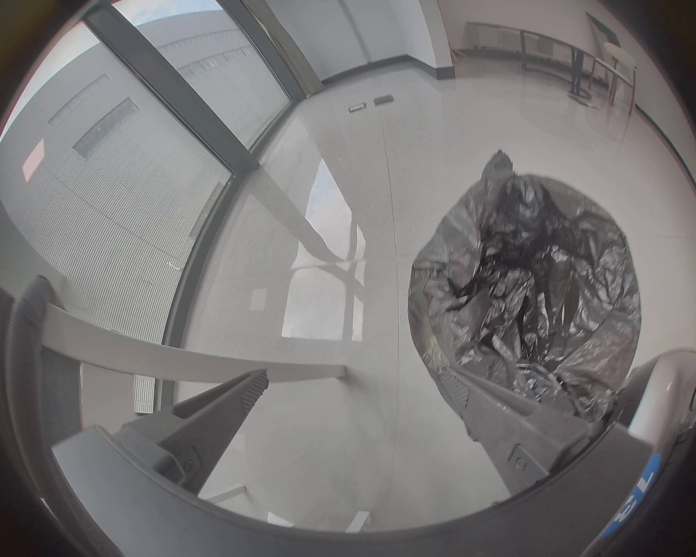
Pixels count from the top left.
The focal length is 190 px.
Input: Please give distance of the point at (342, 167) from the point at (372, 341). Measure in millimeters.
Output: 633 mm
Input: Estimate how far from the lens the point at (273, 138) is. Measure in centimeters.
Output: 121.1 cm
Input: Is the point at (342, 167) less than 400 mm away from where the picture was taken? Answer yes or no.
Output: No
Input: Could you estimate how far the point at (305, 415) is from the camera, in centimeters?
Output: 35.5 cm
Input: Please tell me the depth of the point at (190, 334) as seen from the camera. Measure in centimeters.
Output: 61.2 cm
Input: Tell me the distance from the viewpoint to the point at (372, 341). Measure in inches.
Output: 14.8 in
